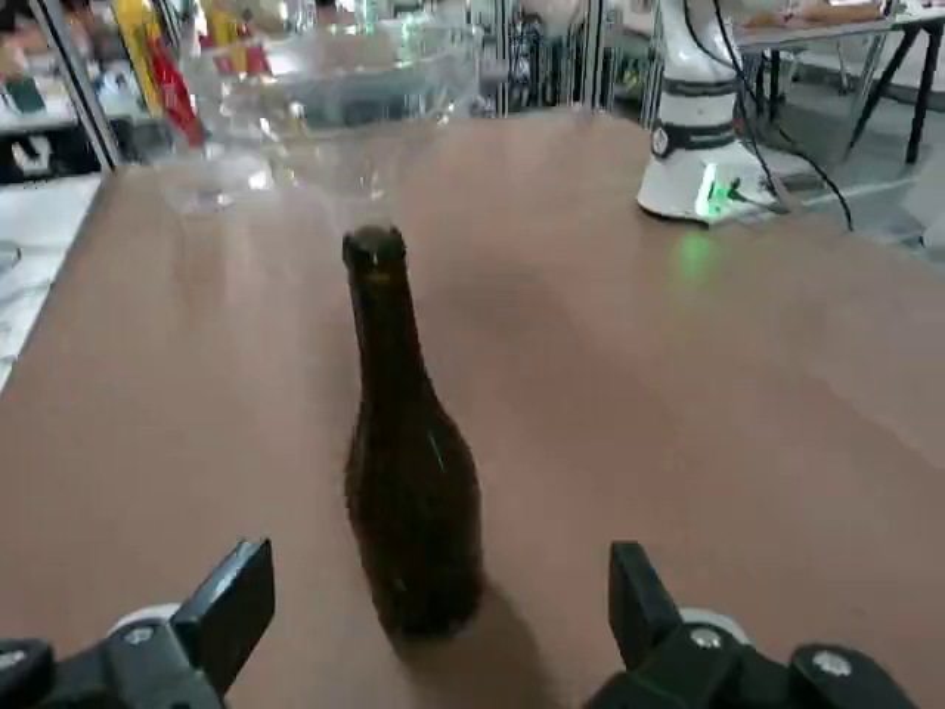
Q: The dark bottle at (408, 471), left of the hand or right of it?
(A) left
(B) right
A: (A)
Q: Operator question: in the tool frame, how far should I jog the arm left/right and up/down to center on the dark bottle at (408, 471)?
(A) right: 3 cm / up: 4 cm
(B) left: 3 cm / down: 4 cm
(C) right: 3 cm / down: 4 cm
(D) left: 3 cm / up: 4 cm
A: (B)
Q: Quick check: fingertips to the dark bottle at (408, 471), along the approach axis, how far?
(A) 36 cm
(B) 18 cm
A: (B)
